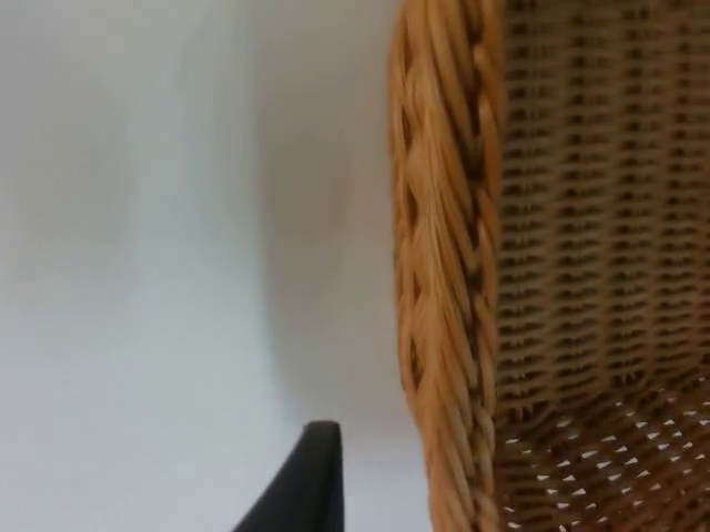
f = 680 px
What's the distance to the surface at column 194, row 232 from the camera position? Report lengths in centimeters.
around 18.1 cm

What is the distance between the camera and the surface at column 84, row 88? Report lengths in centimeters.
around 16.0 cm

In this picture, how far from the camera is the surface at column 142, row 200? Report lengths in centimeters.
around 17.2 cm

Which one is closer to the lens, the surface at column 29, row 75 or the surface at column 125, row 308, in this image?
the surface at column 29, row 75

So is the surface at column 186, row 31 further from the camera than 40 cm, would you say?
no

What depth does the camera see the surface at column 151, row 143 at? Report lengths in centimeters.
around 17.0 cm

